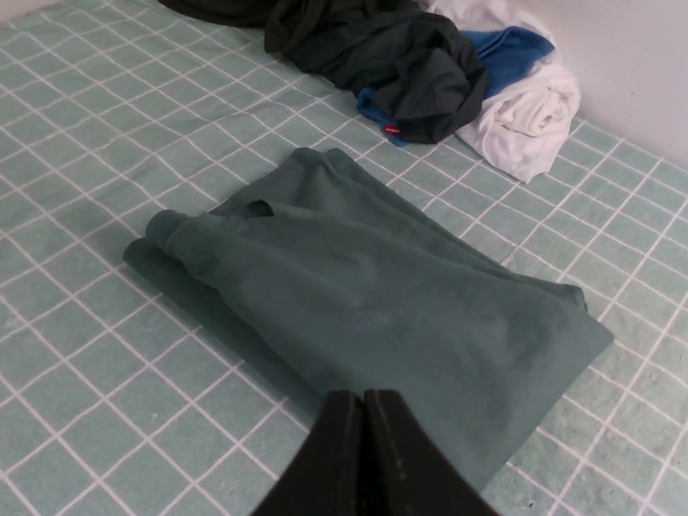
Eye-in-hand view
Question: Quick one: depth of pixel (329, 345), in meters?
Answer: 0.46 m

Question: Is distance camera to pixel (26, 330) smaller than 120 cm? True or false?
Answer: True

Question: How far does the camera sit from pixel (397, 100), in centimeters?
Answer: 70 cm

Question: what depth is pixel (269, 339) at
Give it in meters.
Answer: 0.48 m

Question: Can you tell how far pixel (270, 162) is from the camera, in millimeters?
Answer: 677 mm

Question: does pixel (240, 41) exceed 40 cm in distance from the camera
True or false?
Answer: True

